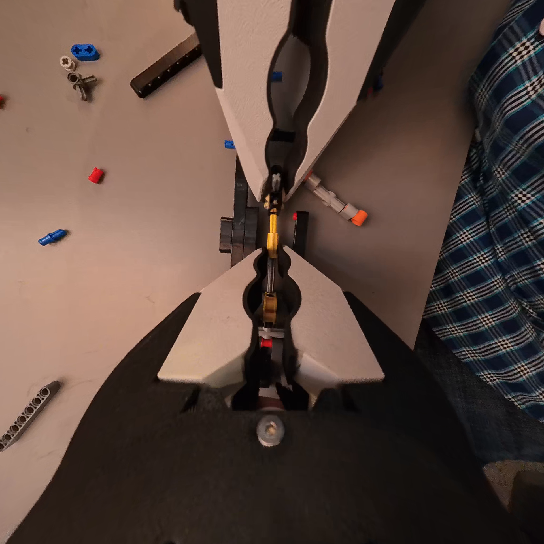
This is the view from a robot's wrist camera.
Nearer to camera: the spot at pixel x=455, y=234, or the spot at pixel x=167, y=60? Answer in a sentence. Looking at the spot at pixel x=455, y=234 and the spot at pixel x=167, y=60, what sits nearer the lens is the spot at pixel x=167, y=60.
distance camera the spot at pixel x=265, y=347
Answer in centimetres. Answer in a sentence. From the lens, the spot at pixel x=265, y=347 is about 15.5 cm away.
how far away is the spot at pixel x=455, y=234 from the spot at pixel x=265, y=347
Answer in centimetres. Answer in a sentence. Taking depth into account, the spot at pixel x=265, y=347 and the spot at pixel x=455, y=234 are 17.1 cm apart.
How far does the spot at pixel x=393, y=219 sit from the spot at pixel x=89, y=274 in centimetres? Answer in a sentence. The actual distance between the spot at pixel x=89, y=274 and the spot at pixel x=393, y=219 is close to 22.3 cm.
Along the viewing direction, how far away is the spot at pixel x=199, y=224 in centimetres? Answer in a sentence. The z-distance from the camera to the spot at pixel x=199, y=224 is 16.3 cm.
